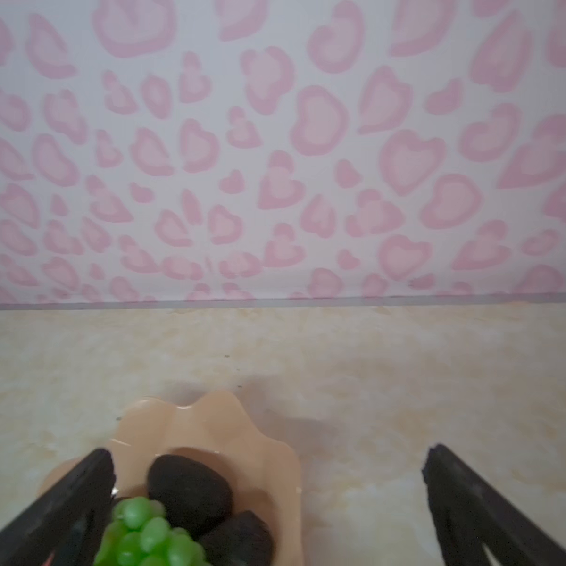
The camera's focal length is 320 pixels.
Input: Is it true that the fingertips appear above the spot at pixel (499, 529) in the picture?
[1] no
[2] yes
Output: [2]
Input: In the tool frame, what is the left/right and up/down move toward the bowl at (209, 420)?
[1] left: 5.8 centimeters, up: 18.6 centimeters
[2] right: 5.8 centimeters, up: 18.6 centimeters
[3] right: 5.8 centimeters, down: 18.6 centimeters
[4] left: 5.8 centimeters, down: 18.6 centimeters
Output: [4]
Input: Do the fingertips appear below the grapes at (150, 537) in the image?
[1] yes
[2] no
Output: [2]
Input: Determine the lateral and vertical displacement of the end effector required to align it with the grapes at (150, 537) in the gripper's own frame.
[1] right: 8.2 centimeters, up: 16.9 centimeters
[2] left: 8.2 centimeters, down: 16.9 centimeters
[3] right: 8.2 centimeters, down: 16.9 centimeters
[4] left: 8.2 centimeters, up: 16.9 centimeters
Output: [2]
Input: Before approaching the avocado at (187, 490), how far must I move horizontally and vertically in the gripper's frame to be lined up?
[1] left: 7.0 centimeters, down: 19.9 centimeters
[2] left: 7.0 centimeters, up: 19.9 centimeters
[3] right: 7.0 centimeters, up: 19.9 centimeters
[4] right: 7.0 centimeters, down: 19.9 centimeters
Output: [1]
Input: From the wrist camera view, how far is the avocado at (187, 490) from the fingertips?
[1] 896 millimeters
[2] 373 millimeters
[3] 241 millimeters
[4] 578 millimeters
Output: [3]
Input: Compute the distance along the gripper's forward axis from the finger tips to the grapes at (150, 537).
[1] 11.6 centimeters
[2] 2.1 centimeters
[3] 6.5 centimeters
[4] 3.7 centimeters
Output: [3]
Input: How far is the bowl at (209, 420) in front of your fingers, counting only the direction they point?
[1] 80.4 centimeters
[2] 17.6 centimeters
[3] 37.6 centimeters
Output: [2]
